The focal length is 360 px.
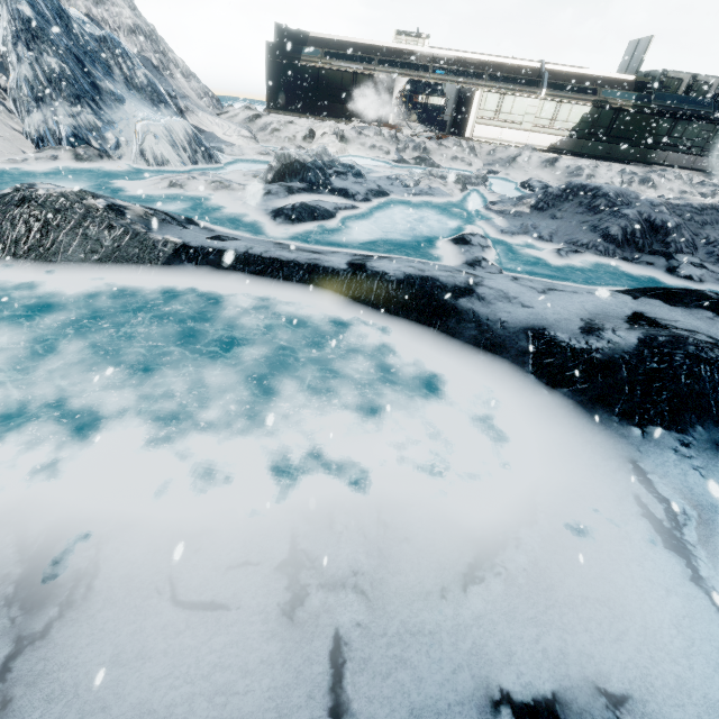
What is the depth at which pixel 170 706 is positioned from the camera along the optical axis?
238 centimetres

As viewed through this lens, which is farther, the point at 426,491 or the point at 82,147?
the point at 82,147

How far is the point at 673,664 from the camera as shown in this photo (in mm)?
2877

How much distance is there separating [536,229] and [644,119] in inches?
767

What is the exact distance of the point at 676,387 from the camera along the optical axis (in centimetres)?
512

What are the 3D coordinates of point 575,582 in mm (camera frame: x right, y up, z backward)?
(2007, -2069, -3336)

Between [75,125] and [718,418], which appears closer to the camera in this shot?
[718,418]

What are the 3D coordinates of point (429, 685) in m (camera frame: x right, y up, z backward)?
(0.50, -2.32, -2.56)

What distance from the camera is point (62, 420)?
4.36 meters

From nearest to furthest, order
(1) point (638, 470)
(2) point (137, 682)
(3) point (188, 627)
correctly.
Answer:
(2) point (137, 682), (3) point (188, 627), (1) point (638, 470)

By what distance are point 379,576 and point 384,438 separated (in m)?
1.72

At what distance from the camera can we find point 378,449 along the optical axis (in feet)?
14.6

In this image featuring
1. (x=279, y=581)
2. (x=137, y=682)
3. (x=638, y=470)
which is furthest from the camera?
(x=638, y=470)

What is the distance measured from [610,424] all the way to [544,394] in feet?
2.90

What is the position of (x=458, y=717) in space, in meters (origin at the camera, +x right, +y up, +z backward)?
(0.67, -2.42, -2.43)

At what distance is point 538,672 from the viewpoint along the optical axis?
2.71m

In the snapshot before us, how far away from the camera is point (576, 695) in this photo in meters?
2.62

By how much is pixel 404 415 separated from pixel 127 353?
426 centimetres

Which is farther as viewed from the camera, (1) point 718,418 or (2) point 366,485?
(1) point 718,418

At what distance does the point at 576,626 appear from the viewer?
3.03m

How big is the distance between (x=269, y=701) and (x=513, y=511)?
2.82 m

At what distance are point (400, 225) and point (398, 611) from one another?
11279 millimetres

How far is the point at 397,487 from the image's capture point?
4.03m
